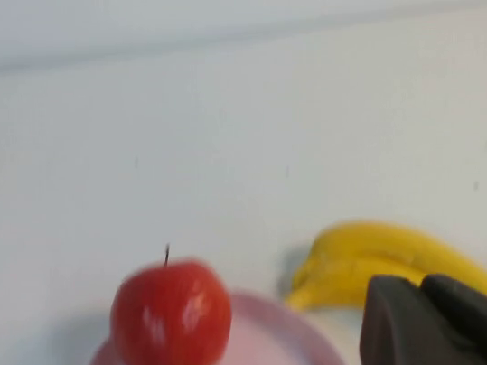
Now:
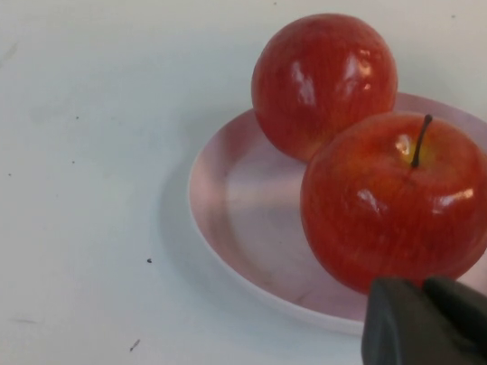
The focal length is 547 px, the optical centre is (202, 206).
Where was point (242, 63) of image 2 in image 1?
[109, 232]
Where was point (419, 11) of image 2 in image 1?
[258, 156]
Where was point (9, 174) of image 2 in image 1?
out of view
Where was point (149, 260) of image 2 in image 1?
out of view
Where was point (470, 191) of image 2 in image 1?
out of view
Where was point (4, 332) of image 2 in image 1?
out of view
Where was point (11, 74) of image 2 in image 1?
out of view
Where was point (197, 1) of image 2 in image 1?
[62, 154]
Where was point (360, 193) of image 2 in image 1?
out of view
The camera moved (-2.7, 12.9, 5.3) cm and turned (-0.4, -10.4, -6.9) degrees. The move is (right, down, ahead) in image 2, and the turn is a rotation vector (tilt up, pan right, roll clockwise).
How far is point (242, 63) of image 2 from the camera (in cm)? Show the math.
Match in image 1: (109, 232)
Lens distortion: small
Without the rotation = (109, 232) rotated by (0.4, 10.4, 6.9) degrees = (207, 223)
Shift in y = 223 - 63 = 160 px
Pixels from centre = 223 - 206 = 17 px
Depth = (focal length * move down - pixels from centre * move ahead) / shift = (547 * 12.9 - 17 * 5.3) / 160 = (7056.3 - 90.1) / 160 = 6966.2 / 160 = 43.5 cm
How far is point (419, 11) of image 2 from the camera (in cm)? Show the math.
Match in image 1: (258, 156)
Lens distortion: small
Without the rotation = (258, 156) rotated by (0.4, 10.4, 6.9) degrees = (367, 164)
Shift in y = 164 - 11 = 153 px
Pixels from centre = 164 - 206 = -42 px
Depth = (focal length * move down - pixels from centre * move ahead) / shift = (547 * 12.9 - (-42) * 5.3) / 153 = (7056.3 - (-222.6)) / 153 = 7278.9 / 153 = 47.6 cm
